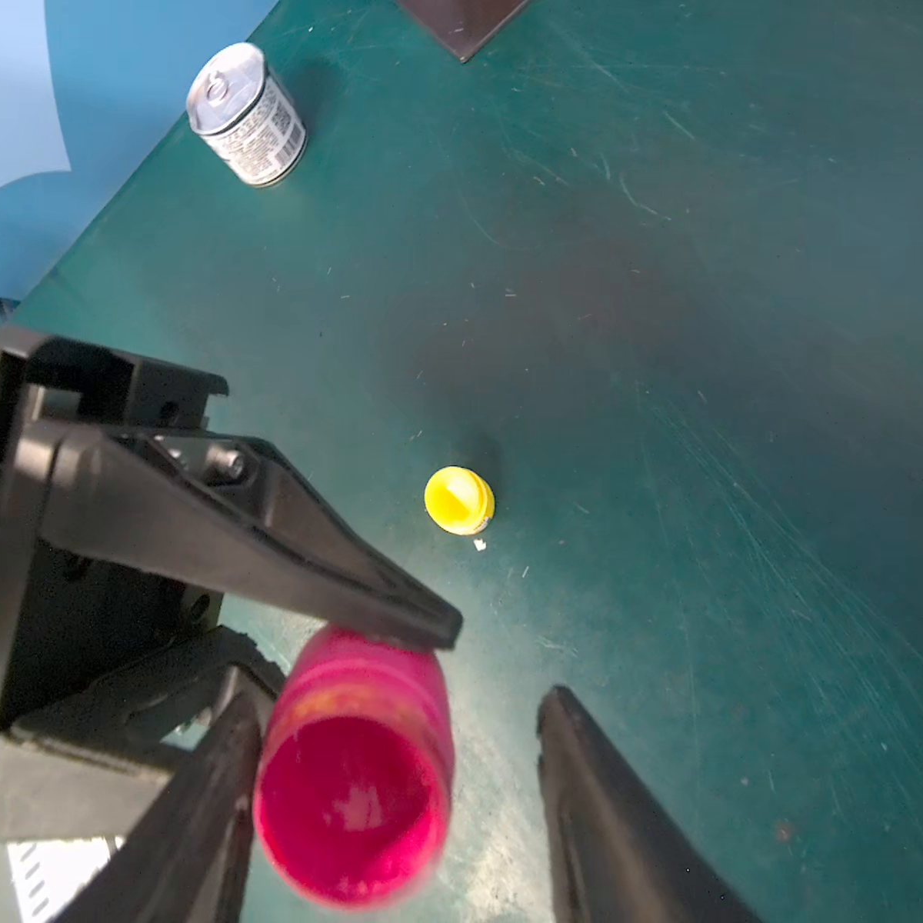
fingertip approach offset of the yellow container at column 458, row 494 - 17 cm
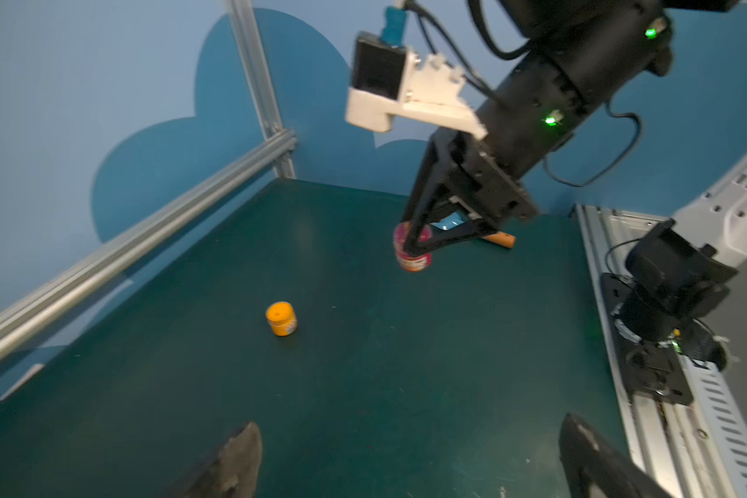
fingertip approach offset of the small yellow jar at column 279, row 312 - 26 cm
